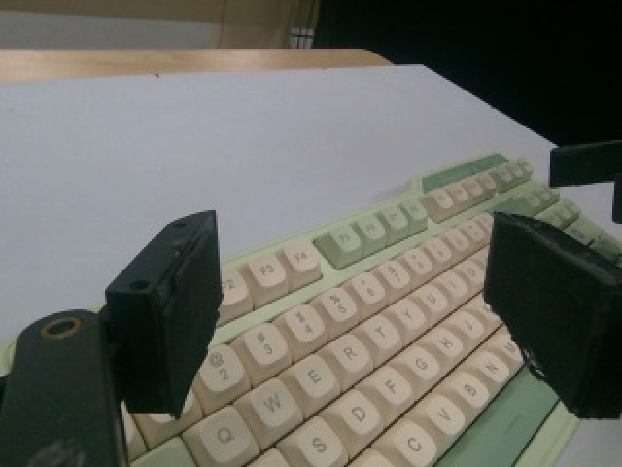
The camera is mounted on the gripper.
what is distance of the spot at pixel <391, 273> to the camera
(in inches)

7.8 in

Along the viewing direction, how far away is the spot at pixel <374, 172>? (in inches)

13.3 in

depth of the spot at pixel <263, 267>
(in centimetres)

17.2 cm

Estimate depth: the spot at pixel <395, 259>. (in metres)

0.208 m

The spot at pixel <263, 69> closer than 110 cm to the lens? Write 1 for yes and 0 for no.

1

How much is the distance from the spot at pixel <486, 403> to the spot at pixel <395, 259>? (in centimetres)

7.4 cm

